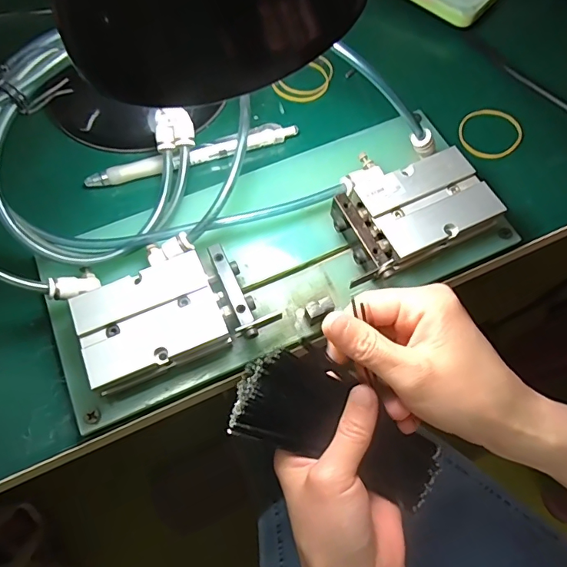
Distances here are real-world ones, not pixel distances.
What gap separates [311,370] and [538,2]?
380mm

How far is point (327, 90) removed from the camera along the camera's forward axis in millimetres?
349

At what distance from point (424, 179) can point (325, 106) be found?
111 millimetres

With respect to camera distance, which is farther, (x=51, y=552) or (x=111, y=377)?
(x=51, y=552)

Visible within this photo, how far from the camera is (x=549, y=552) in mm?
392

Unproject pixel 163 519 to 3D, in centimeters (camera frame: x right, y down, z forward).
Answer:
(-23.4, 45.9, 88.7)

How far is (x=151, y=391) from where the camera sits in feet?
0.82

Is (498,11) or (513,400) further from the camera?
(498,11)

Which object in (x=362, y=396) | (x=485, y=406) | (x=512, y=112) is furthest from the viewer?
(x=512, y=112)

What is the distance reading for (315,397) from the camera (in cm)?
24.7

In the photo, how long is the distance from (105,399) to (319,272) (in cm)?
14.0

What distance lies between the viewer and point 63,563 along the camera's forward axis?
78.4cm

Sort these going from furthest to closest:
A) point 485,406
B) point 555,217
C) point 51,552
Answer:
point 51,552, point 555,217, point 485,406

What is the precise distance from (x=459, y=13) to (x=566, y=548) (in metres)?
0.46

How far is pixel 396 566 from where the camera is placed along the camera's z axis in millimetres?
232

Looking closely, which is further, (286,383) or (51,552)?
(51,552)

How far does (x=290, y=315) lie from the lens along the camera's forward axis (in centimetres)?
26.6

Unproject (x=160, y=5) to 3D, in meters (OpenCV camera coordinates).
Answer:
(-0.037, -0.084, 0.138)

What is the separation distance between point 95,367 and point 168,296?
5.2 cm

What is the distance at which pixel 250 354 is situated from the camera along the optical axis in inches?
10.12

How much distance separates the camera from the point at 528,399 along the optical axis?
0.23m

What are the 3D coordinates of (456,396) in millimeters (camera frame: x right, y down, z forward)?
(81, 52, 212)

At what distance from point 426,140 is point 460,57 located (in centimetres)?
13.5
